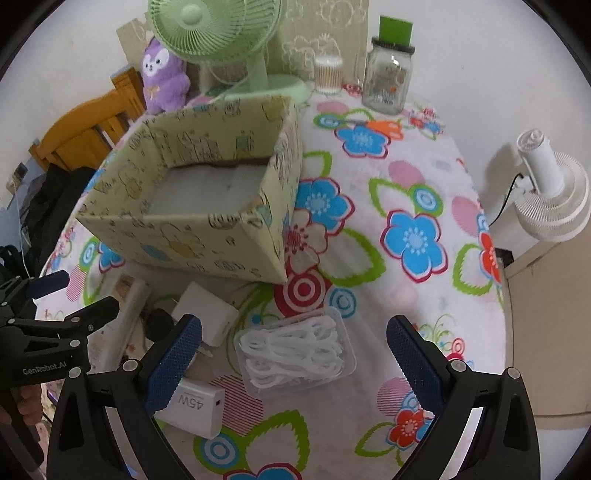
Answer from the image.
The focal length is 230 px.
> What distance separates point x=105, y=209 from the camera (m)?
That's 0.17 m.
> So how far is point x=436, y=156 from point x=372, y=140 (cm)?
Just about 11 cm.
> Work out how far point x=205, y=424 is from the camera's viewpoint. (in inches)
Depth: 5 in.
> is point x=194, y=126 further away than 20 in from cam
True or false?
False.
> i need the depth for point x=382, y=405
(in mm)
It's roughly 150 mm from the lens.
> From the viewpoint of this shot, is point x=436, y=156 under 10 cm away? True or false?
False.
